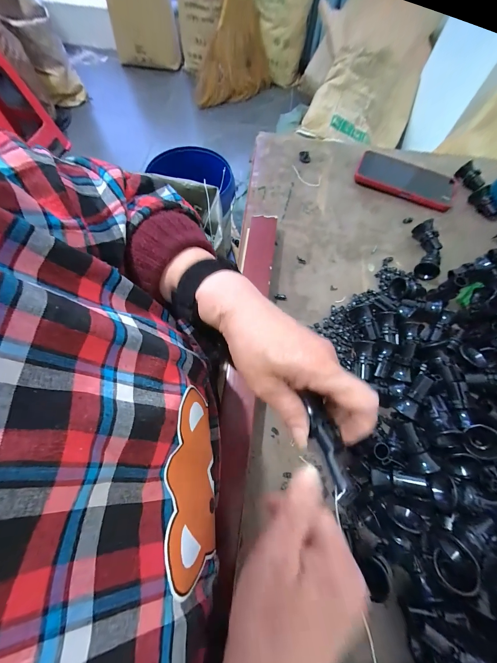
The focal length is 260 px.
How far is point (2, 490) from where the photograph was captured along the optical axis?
0.098 metres

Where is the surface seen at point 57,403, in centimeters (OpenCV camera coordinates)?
(-9.4, 3.5, 12.6)

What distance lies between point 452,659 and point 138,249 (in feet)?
1.319

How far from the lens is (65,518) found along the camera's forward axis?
0.388 ft

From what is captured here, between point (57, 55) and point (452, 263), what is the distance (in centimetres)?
203.5

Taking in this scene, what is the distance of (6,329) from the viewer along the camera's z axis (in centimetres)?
11.8

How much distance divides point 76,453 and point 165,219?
19.2 cm

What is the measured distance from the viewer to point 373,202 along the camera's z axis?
0.436m

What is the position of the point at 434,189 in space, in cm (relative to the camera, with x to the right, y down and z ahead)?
(33.8, -25.8, 46.6)

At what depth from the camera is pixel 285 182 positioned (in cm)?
44.3

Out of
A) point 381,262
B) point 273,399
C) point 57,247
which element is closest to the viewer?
point 57,247

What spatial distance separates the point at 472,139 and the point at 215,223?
0.856 metres

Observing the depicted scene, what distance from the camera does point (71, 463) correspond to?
0.393 feet

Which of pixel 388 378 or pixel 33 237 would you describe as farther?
pixel 388 378

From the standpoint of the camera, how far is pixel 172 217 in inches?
9.32

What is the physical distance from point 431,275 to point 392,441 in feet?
0.809

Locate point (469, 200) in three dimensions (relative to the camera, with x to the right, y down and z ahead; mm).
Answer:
(380, -225, 441)

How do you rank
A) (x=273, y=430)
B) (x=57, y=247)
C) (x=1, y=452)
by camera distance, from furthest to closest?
1. (x=273, y=430)
2. (x=57, y=247)
3. (x=1, y=452)

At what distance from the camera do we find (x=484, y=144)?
30.87 inches

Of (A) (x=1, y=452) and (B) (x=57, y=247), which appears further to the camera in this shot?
(B) (x=57, y=247)

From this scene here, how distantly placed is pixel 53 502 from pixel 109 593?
54mm

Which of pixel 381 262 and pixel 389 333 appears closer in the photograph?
pixel 389 333

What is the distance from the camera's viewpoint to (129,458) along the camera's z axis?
149 mm
